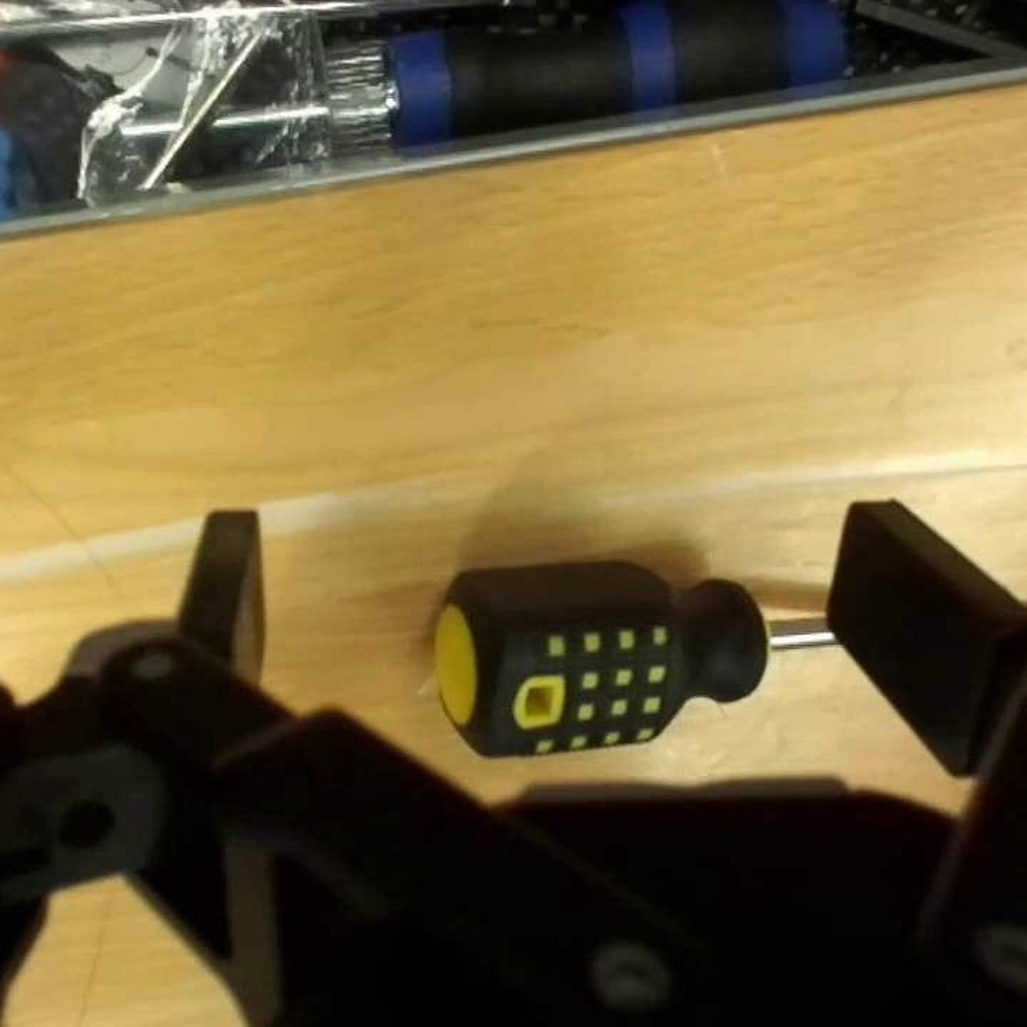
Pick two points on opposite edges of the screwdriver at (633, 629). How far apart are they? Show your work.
Real size ~ 3.8 cm
Edge pixels: (628, 562), (642, 742)
Size in pixels = sqrt((642 - 628)**2 + (742 - 562)**2) = 181 px
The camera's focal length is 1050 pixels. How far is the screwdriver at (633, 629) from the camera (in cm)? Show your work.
Distance from the camera = focal length * real size / size in pixels = 1050 * 3.8 / 181 = 22.0 cm
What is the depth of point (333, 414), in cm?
22.2
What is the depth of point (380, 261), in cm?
21.3
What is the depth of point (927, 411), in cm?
23.0
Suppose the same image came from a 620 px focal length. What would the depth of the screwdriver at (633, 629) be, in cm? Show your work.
Distance from the camera = focal length * real size / size in pixels = 620 * 3.8 / 181 = 13.0 cm
